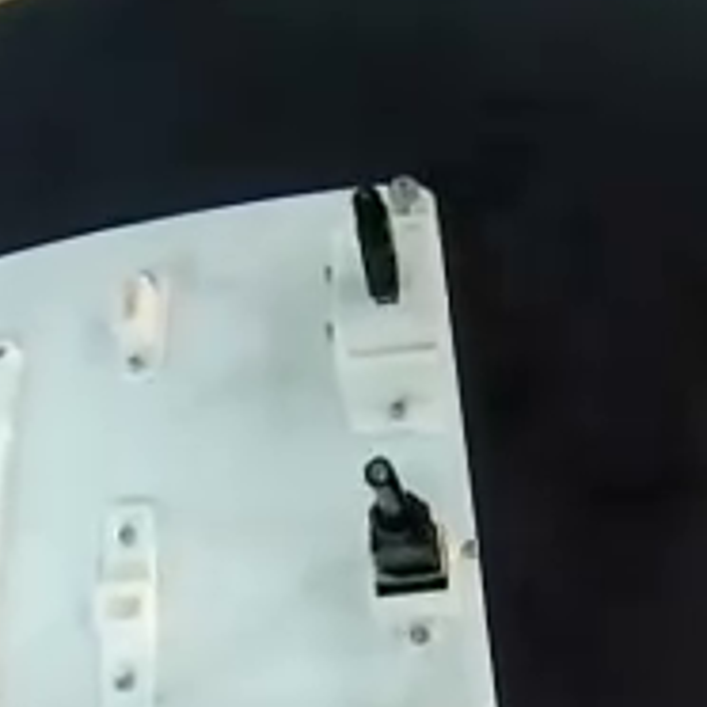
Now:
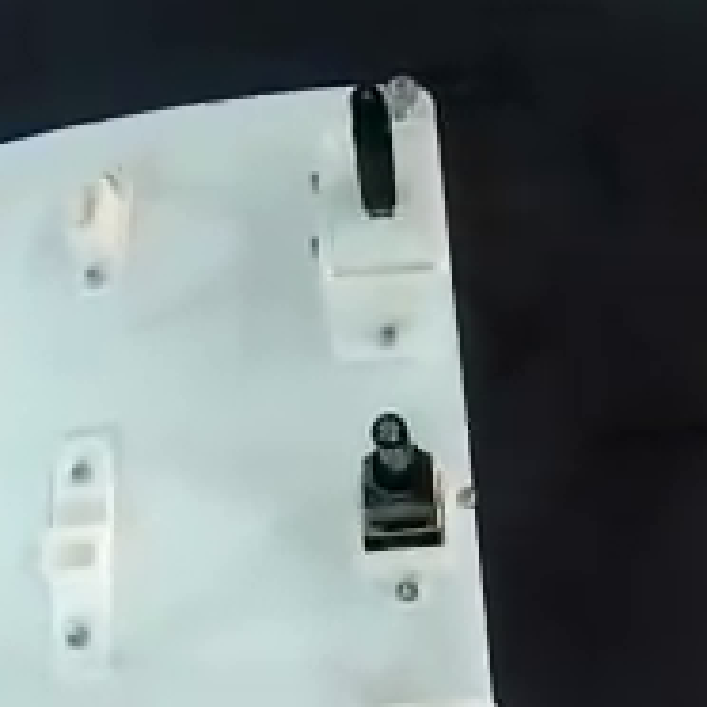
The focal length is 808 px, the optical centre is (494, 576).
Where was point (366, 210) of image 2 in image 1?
[373, 298]
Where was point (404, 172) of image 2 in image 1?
[406, 263]
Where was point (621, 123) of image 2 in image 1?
[604, 207]
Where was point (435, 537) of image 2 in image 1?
[441, 583]
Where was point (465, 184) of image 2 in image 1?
[463, 271]
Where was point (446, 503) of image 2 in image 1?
[450, 552]
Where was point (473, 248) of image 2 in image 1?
[472, 328]
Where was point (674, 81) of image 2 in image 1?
[652, 165]
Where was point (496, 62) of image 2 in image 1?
[489, 159]
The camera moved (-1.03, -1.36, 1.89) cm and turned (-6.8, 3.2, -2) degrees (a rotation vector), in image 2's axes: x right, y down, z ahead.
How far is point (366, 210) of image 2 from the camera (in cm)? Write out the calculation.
In image 1: (373, 298)
Lens distortion: too large to triangulate
Estimated depth ≈ 17.1 cm
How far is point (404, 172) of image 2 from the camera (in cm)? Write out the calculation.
In image 1: (406, 263)
Lens distortion: too large to triangulate
Estimated depth ≈ 17.5 cm
